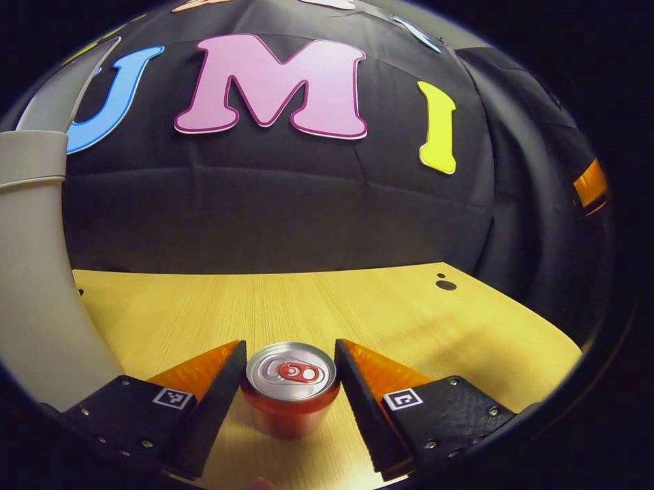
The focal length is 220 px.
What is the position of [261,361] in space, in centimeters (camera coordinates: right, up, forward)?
(-3.7, -8.2, 11.3)

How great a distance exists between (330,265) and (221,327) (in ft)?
1.038

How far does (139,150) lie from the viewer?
26.2 centimetres

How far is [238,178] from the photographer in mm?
369

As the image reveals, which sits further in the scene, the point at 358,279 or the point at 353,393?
the point at 358,279

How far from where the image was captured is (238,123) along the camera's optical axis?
12.49 inches

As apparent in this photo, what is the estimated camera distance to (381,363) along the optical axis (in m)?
0.111

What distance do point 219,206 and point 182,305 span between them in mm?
229

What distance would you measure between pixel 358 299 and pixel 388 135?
39.9cm

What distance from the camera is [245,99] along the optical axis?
296mm

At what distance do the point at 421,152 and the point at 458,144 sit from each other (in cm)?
17.1

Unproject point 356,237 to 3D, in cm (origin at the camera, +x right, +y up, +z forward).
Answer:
(7.2, 1.9, 52.0)

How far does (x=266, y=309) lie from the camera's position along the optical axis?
364 mm

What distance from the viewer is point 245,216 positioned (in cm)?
40.9

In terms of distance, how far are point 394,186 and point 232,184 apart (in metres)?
0.352

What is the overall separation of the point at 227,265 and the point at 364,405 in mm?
446

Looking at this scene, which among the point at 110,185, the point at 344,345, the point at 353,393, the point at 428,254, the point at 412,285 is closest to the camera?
the point at 353,393

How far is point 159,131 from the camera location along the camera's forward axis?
0.863 ft

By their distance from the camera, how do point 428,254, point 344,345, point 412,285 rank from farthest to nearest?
point 428,254 > point 412,285 > point 344,345

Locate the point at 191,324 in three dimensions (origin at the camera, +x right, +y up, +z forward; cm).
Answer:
(-21.0, -14.5, 27.5)

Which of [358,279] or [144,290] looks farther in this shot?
[358,279]

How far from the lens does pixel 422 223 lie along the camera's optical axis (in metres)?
0.559

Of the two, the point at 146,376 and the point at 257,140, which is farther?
the point at 257,140
